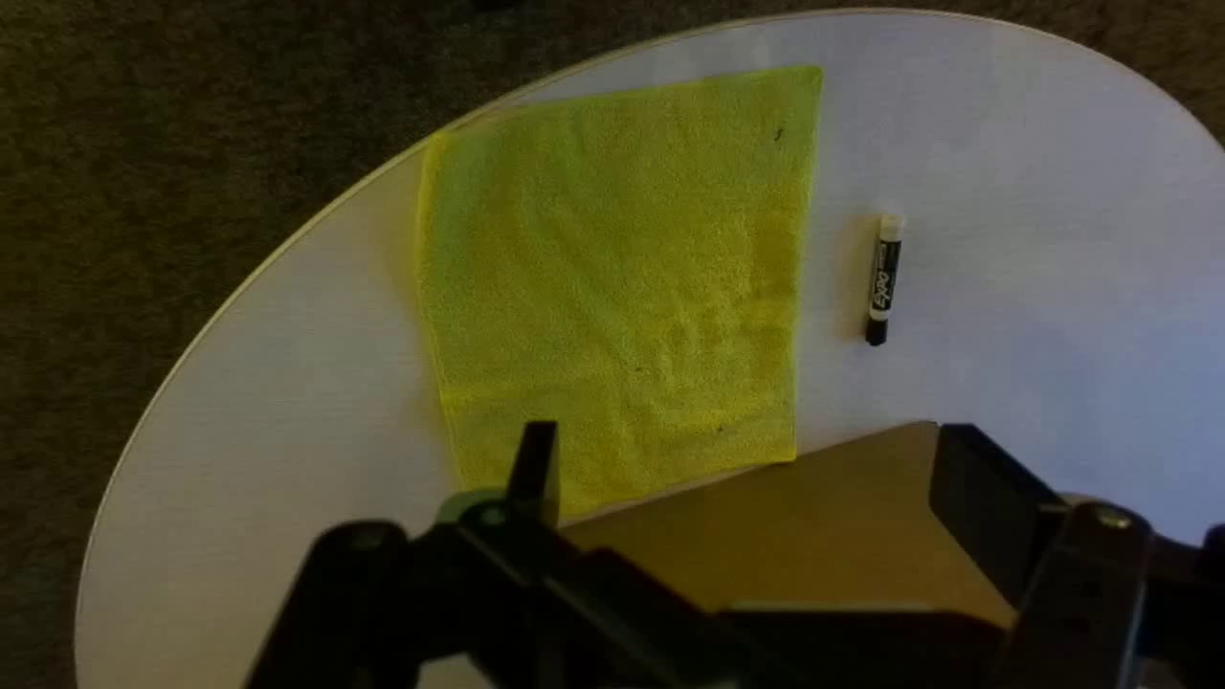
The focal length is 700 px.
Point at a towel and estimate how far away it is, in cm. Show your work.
Location: (622, 278)
Edges: (421, 330), (799, 274)
Size in the image = sqrt((799 - 421)^2 + (330 - 274)^2) = 382 px
True size ≈ 30.7 cm
Depth = focal length * true size / size in the image = 700 * 30.7 / 382 = 56.3 cm
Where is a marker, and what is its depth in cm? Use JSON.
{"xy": [885, 278], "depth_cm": 60.5}
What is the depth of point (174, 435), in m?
0.54
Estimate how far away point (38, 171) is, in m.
1.12
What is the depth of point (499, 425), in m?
0.59
